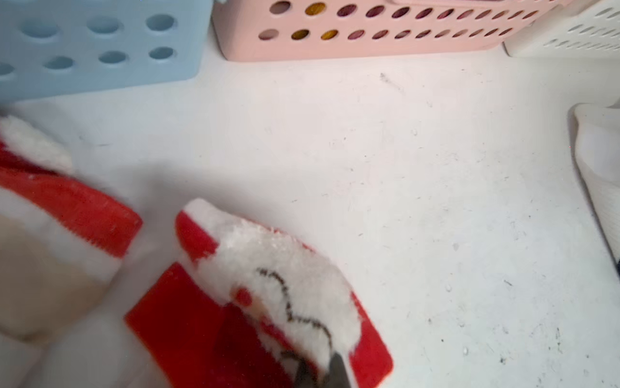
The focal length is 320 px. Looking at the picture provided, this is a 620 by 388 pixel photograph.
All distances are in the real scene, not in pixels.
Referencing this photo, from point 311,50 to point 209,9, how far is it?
0.208 ft

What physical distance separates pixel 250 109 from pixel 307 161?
0.113ft

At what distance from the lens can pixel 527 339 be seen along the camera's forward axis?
180 mm

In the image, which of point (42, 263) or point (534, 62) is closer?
point (42, 263)

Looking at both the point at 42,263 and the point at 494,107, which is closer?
the point at 42,263

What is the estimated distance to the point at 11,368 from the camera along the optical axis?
9.2 centimetres

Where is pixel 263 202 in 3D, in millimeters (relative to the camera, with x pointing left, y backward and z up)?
(20, -139, -3)

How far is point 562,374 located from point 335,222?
0.523ft

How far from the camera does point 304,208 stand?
0.146m

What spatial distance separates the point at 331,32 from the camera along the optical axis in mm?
145

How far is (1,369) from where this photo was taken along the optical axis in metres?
0.091

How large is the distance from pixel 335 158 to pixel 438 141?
7.1 centimetres

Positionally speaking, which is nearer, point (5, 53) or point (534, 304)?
point (5, 53)

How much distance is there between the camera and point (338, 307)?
0.095 meters

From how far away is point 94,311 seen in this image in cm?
10.8

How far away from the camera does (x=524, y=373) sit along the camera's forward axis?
0.569ft

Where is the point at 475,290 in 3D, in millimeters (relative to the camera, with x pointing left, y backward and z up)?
(-89, -174, -48)

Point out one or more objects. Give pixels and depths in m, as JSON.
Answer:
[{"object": "limp Santa sock", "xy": [290, 298], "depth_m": 0.089}]
